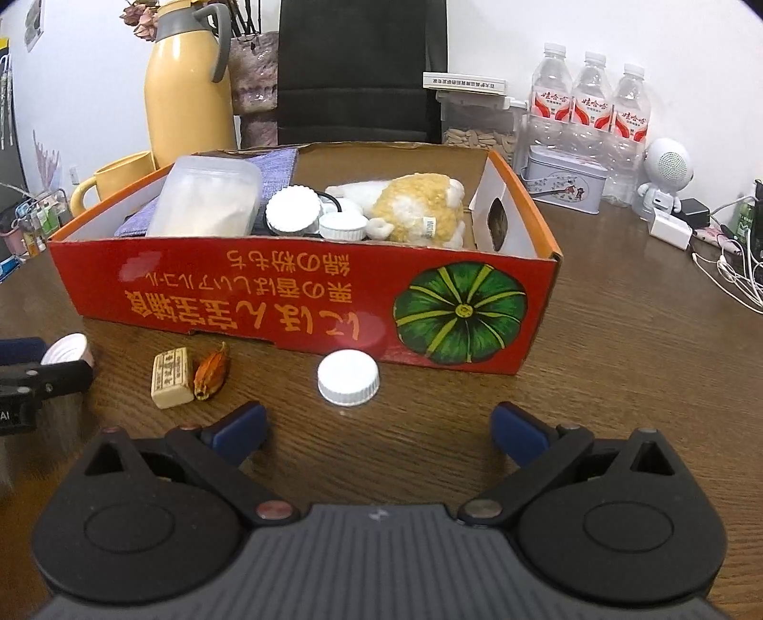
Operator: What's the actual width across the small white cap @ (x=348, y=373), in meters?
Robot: roughly 0.029 m
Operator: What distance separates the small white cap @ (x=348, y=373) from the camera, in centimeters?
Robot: roughly 16.5 cm
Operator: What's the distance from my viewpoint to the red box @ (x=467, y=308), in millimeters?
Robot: roughly 151 mm
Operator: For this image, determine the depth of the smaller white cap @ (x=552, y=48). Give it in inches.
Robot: roughly 13.8 in
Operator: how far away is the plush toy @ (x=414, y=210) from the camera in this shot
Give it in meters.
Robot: roughly 0.199 m
